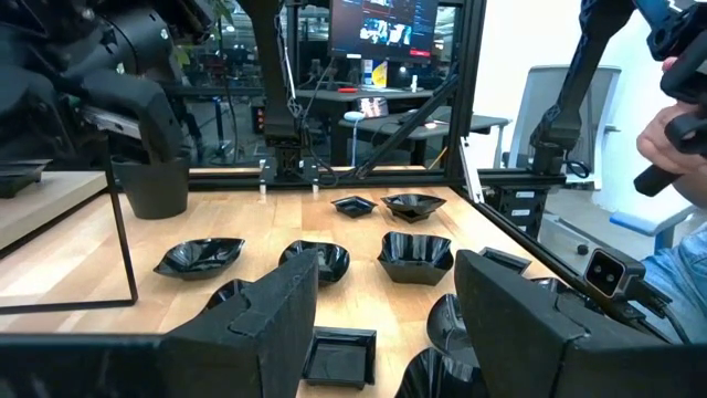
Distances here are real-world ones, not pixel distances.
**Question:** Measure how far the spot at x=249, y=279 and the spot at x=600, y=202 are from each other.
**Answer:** about 2967 mm

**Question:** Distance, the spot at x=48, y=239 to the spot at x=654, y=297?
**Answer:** about 780 mm

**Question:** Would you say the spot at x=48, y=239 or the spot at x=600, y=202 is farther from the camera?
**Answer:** the spot at x=600, y=202

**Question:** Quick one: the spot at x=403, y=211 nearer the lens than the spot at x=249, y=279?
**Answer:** no

